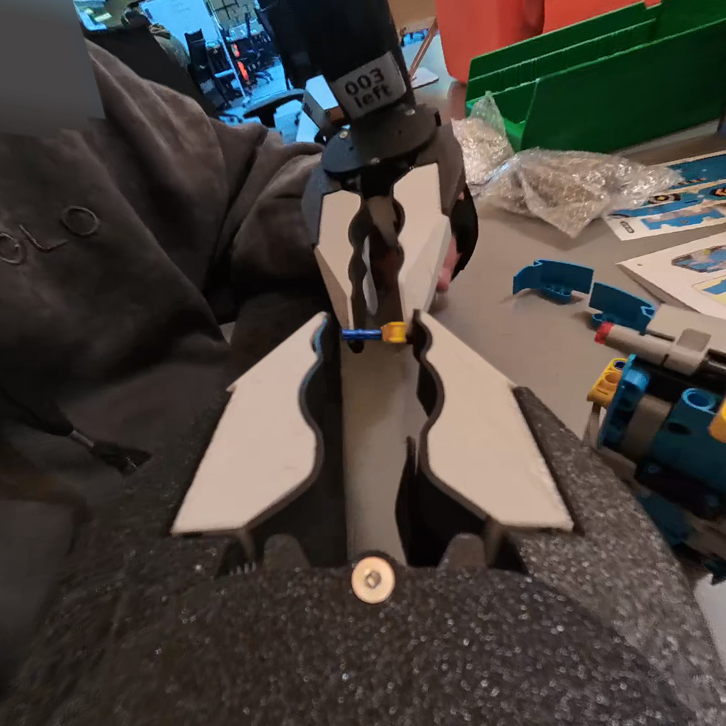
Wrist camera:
<question>I'd like the distance from the camera to the blue pin at [359, 334]. Give it in inches.</question>
<answer>6.0 inches.</answer>
<question>I'd like the distance from the camera to the spot at pixel [693, 539]. Give it in inches.</question>
<answer>5.2 inches.</answer>
<question>I'd like the distance from the camera to the spot at pixel [475, 280]. Give it in inches.</question>
<answer>12.8 inches.</answer>
<question>I'd like the distance from the camera to the spot at pixel [181, 557]. Give it in inches.</question>
<answer>2.4 inches.</answer>
<question>I'd like the distance from the camera to the spot at pixel [269, 398]. Give it in inches.</question>
<answer>3.6 inches.</answer>
<question>I'd like the distance from the camera to the spot at pixel [650, 268]. Give it in inches.</question>
<answer>10.6 inches.</answer>
<question>what depth is the spot at pixel [102, 185] at
Give it in inches.</question>
<answer>9.9 inches.</answer>
